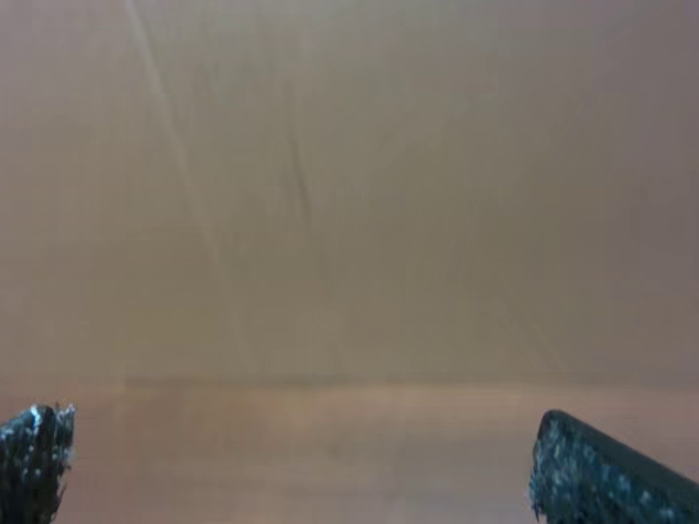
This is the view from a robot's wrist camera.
The estimated depth of the spot at (198, 270) from the camera is 61 cm.
The depth offset of the spot at (25, 111) relative to the spot at (685, 83) is 12 cm.
From the viewpoint of this photo, the spot at (58, 382) is 79 cm away.
Of the spot at (325, 201) and the spot at (412, 373), the one in front from the camera's view is the spot at (325, 201).
Measured from the camera, the spot at (474, 224) is 51 cm away.
Straight-line distance, the spot at (25, 111) to the spot at (325, 201): 38 cm.
